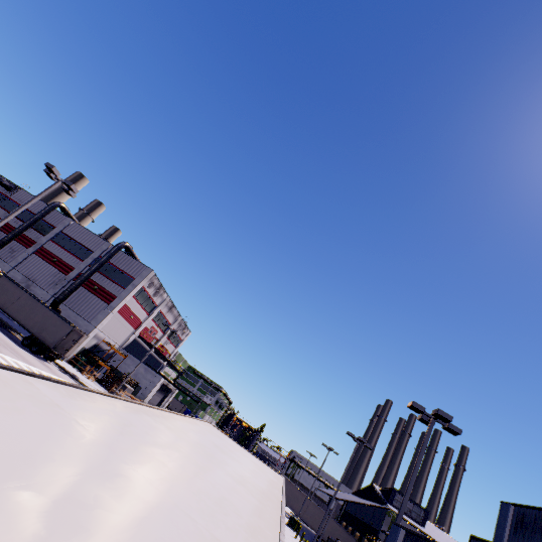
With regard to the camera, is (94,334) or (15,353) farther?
(94,334)

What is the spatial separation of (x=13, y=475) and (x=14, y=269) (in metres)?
56.1

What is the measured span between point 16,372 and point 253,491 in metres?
3.43

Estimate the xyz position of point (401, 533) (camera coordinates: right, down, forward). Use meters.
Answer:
(4.94, 9.88, 11.78)

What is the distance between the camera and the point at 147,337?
166ft

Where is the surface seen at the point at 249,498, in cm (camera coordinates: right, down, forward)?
(-25, 284, 401)

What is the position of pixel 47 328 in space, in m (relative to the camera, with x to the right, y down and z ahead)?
(-22.02, 5.83, 33.22)

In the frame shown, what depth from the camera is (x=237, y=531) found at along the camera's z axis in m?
2.65

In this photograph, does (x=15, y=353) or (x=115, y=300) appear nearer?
(x=15, y=353)

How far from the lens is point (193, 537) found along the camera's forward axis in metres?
2.05

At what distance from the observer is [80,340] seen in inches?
1327

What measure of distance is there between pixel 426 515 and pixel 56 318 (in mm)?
50290

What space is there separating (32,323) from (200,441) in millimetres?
35983

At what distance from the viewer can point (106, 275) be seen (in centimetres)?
4558

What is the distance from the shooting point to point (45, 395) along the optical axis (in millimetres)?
2769

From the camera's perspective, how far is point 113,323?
146 feet

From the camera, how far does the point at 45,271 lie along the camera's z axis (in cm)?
4600

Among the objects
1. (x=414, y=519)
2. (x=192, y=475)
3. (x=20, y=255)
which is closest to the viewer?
(x=192, y=475)

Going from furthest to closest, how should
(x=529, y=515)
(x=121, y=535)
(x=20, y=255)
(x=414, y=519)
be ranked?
(x=20, y=255), (x=414, y=519), (x=529, y=515), (x=121, y=535)

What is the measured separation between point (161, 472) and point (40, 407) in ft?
3.63

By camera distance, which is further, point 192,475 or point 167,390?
point 167,390

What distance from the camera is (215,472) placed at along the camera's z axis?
13.4 feet

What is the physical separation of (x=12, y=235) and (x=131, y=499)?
188 ft
